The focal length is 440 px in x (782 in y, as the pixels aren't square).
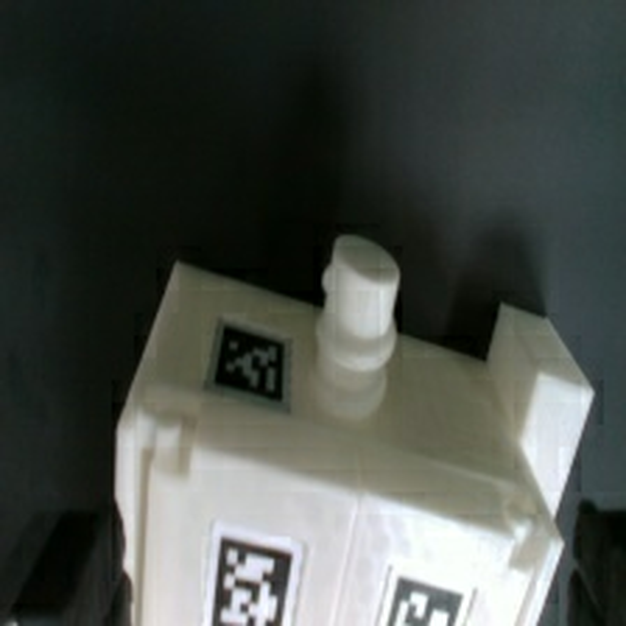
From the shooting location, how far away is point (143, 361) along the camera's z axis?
0.125 meters

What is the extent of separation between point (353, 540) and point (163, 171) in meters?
0.093

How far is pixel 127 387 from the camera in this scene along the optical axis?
0.561 ft

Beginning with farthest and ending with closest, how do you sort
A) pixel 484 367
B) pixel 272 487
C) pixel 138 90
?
pixel 484 367, pixel 138 90, pixel 272 487

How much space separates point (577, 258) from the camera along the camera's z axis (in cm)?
16.7

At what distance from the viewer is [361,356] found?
4.96 inches

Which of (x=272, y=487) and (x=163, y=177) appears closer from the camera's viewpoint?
(x=272, y=487)

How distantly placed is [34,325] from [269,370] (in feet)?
0.306

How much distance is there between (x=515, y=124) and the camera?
15.3 cm

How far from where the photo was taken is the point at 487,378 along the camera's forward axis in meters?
0.167

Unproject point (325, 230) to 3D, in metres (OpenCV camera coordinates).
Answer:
(0.003, -0.016, 0.159)

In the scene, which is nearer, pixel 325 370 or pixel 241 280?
pixel 325 370

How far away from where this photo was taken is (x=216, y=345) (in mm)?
136

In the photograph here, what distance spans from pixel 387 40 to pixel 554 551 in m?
0.101

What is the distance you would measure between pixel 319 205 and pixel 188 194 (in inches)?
1.81

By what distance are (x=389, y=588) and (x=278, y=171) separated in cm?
8.4

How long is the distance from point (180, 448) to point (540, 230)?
0.133 meters

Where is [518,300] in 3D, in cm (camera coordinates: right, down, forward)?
(7.7, -0.2, 17.0)

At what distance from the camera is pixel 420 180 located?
15.7 centimetres

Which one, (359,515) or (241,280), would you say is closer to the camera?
(359,515)

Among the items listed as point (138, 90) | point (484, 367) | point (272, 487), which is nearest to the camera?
point (272, 487)

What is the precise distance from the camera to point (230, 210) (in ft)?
0.511

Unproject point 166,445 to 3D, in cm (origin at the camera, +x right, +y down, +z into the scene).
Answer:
(-3.9, 2.0, 11.3)
